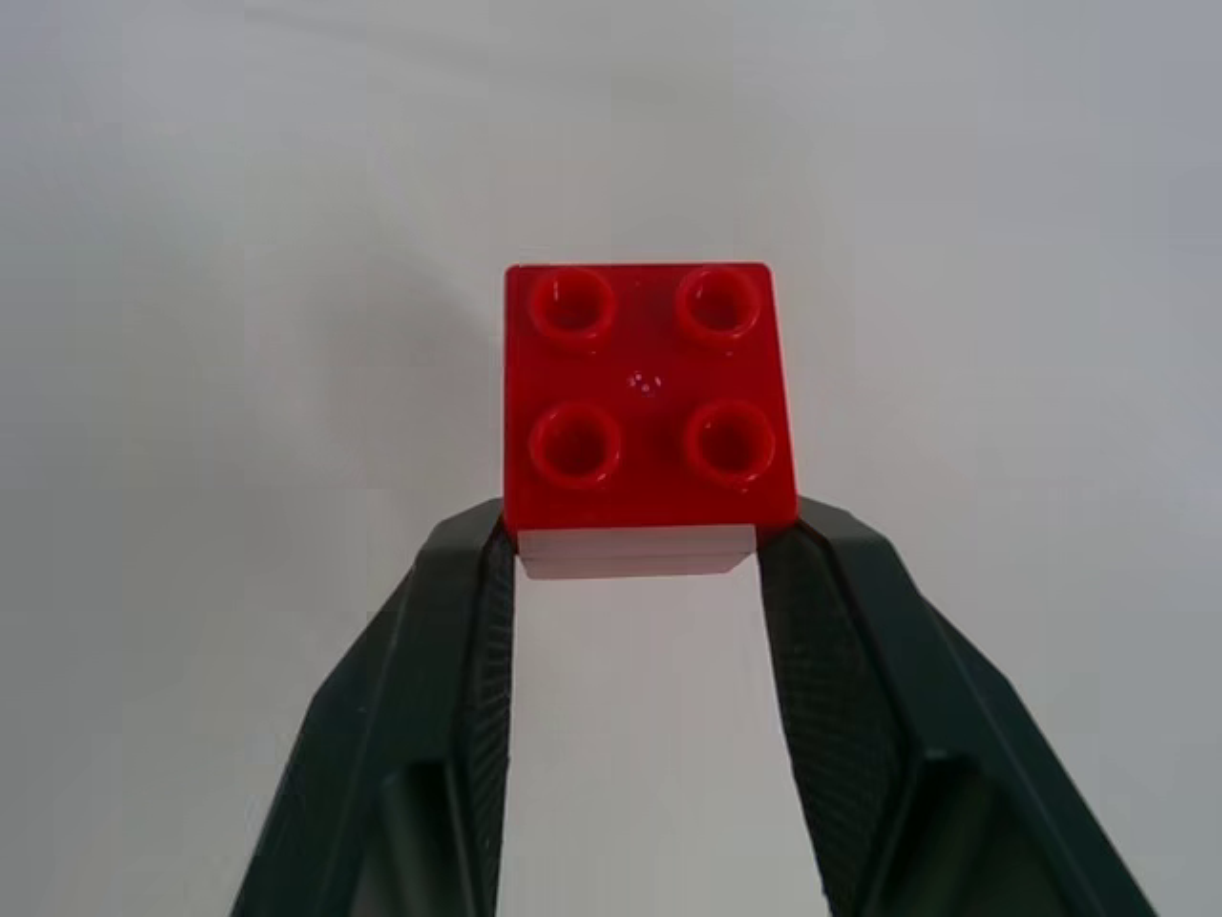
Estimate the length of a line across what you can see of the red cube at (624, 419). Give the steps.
Real size ≈ 3.2 cm
Edge pixels: (505, 421), (790, 418)
Apparent size = sqrt((790 - 505)^2 + (421 - 418)^2) = 285 px
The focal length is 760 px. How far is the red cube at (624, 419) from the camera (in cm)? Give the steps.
Depth = focal length * real size / apparent size = 760 * 3.2 / 285 = 8.5 cm
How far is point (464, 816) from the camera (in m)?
0.06
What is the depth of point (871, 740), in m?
0.06
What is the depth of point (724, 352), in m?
0.09
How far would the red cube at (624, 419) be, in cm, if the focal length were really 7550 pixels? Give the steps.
Depth = focal length * real size / apparent size = 7550 * 3.2 / 285 = 84.8 cm
